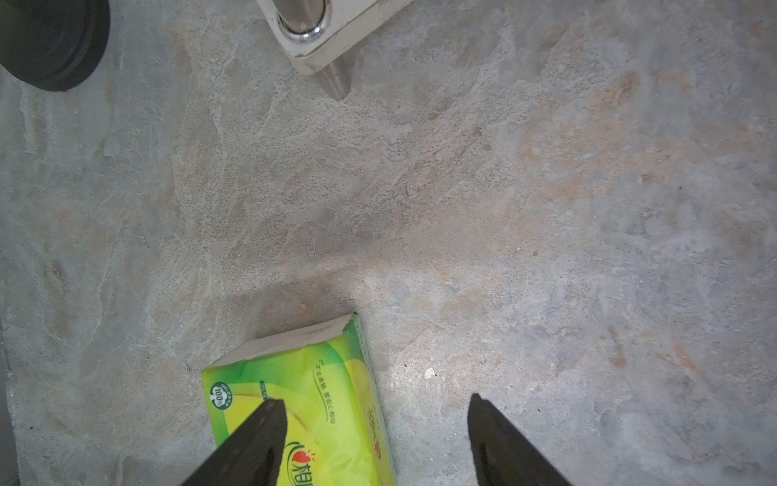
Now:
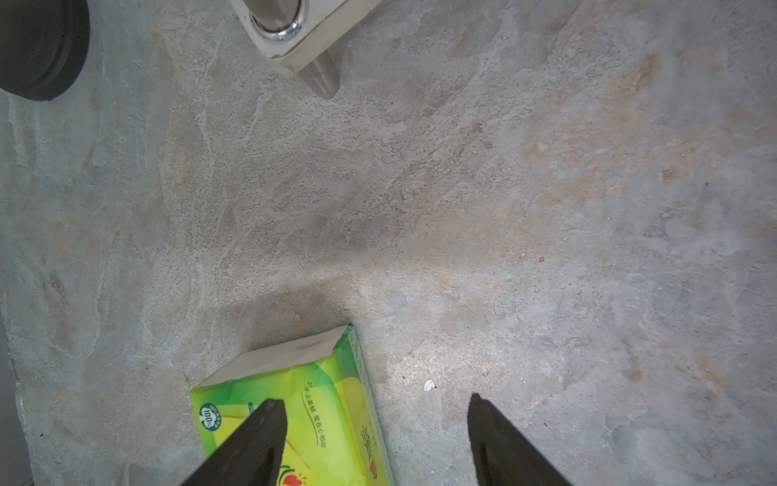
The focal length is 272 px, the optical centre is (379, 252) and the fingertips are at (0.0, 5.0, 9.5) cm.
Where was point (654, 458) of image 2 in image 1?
[638, 441]
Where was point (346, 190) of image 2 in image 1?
[354, 186]
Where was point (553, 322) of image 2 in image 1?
[545, 312]
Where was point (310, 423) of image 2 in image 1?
[320, 399]
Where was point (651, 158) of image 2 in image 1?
[632, 163]
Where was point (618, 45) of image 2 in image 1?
[602, 63]
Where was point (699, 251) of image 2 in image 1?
[674, 247]
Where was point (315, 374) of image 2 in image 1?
[326, 352]
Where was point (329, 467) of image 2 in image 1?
[337, 443]
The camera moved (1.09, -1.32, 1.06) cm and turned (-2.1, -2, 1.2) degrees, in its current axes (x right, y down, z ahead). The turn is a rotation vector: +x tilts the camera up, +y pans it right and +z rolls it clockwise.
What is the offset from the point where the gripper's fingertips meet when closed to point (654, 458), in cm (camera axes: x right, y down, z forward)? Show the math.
Match in image 1: (638, 441)
Lens distortion: small
Corrected for the turn = (638, 441) rotated by (2.1, 2, -1.2) degrees = (654, 427)
Disparity in y = 427 - 458 = -31 px
Pixels from centre = 427 - 252 = 175 px
Depth = (focal length × move down - pixels from centre × move ahead) / disparity = (272 × (-1.32) - 175 × 1.06) / (-31) = (-359.04 - 185.5) / (-31) = -544.54 / (-31) = 17.6 cm
Right of the camera ≈ 17.9 cm
Down from the camera ≈ 12.5 cm
From the fingertips = (right, down, depth) - fingertips = (17.9, 12.5, 17.6) - (0.0, 5.0, 9.5) = (17.9, 7.5, 8.1) cm
Between the fingers? no
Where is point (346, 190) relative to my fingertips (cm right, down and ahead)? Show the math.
Match in image 1: (354, 186)
Lens distortion: small
Corrected for the turn = (354, 186) rotated by (2.1, 2, -1.2) degrees = (362, 176)
Disparity in x = 362 - 346 = 16 px
Pixels from centre = 362 - 379 = -17 px
Depth = (focal length × move right - pixels from centre × move ahead) / disparity = (272 × 1.09 - (-17) × 1.06) / 16 = (296.48 - (-18.02)) / 16 = 314.5 / 16 = 19.7 cm
Right of the camera ≈ -2.4 cm
Down from the camera ≈ -4.2 cm
From the fingertips = (right, down, depth) - fingertips = (-2.4, -4.2, 19.7) - (0.0, 5.0, 9.5) = (-2.4, -9.2, 10.2) cm
Between the fingers? no
